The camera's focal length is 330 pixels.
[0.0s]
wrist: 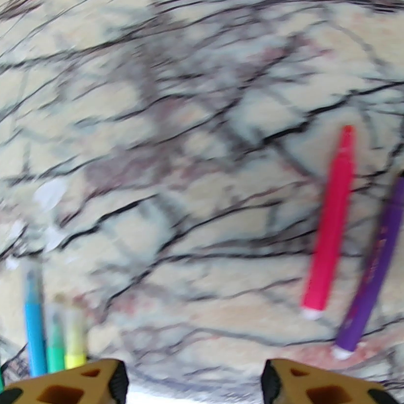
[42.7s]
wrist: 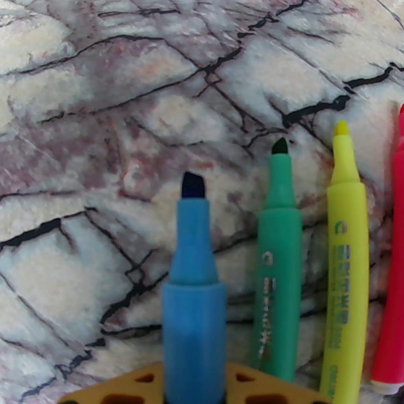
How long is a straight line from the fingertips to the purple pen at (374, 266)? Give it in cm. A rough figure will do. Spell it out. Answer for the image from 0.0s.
thirteen centimetres

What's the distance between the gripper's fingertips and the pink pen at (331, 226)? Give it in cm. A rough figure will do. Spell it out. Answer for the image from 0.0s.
twelve centimetres

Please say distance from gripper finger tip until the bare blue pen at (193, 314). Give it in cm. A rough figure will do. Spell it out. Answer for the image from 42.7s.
three centimetres

